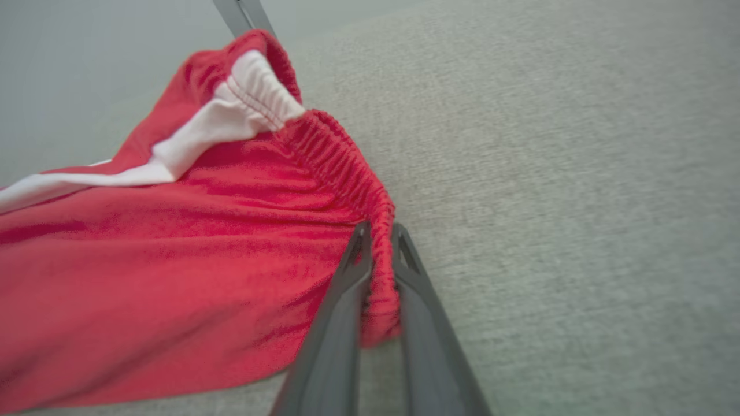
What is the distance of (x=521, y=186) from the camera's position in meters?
0.109

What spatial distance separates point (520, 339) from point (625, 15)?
0.206m

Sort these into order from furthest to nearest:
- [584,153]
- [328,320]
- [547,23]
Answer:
[547,23]
[584,153]
[328,320]

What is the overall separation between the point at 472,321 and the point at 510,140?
0.259 ft

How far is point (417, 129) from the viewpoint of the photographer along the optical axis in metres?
0.140

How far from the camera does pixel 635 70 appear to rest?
13.2 centimetres

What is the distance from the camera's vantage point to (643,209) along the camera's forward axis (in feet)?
0.308

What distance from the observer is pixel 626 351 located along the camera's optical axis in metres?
0.075

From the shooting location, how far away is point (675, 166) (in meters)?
0.099

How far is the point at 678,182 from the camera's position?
9.6 centimetres

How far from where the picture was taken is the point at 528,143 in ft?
0.394

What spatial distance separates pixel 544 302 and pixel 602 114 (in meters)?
0.091

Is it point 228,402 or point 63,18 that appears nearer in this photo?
point 228,402

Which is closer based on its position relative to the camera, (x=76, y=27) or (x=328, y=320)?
(x=328, y=320)

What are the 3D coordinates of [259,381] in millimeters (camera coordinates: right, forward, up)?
(-37, 93, -58)

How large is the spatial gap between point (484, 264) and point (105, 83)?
0.828 m

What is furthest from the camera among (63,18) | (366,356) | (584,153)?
(63,18)

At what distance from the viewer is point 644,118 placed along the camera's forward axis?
115 millimetres

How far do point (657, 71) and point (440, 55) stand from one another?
10.8 centimetres

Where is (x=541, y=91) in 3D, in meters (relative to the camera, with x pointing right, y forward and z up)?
(0.083, 0.137, 0.057)

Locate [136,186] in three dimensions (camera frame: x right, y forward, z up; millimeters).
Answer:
(-115, 137, 10)

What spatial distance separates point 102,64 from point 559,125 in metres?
0.804
